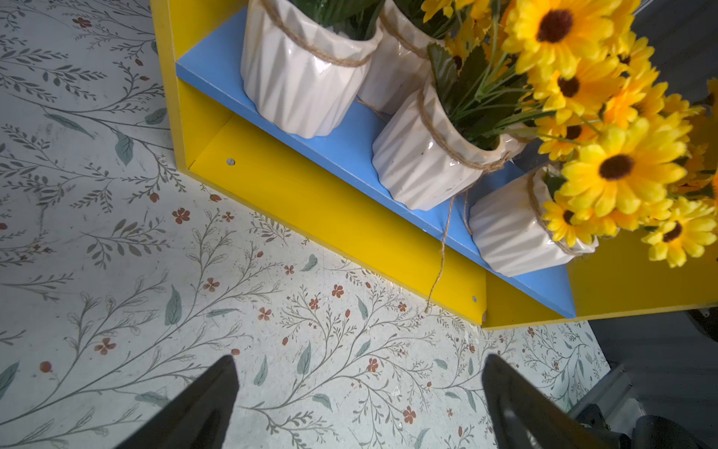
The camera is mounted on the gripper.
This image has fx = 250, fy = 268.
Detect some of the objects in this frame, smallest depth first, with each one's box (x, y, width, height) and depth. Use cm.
1. yellow artificial sunflower: [502, 0, 118, 79]; 12.7 cm
2. yellow artificial sunflower: [632, 82, 36, 38]; 14.4 cm
3. yellow artificial sunflower: [559, 118, 127, 99]; 14.5 cm
4. yellow artificial sunflower: [528, 57, 96, 66]; 14.5 cm
5. yellow artificial sunflower: [603, 68, 55, 61]; 14.7 cm
6. yellow artificial sunflower: [619, 32, 35, 44]; 14.9 cm
7. yellow artificial sunflower: [536, 116, 61, 45]; 16.5 cm
8. white ceramic flower pot: [240, 0, 142, 138]; 17.6 cm
9. yellow artificial sunflower: [542, 195, 53, 52]; 19.1 cm
10. white ceramic flower pot: [372, 79, 153, 131]; 20.9 cm
11. white ceramic flower pot: [358, 0, 84, 114]; 23.1 cm
12. white ceramic flower pot: [469, 167, 129, 110]; 24.9 cm

